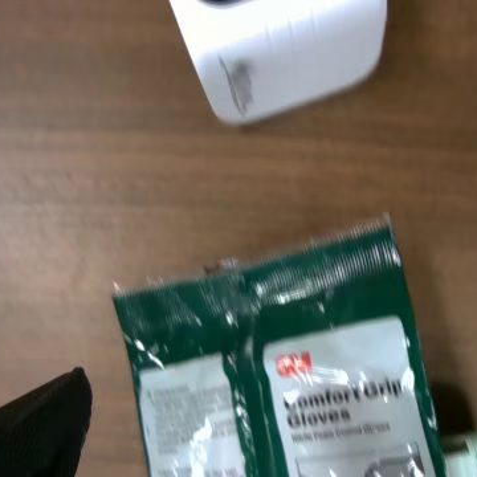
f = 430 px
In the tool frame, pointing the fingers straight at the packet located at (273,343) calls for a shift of 1.1 cm to the left and 4.7 cm down.
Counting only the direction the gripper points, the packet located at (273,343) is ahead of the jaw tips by 7.7 cm.
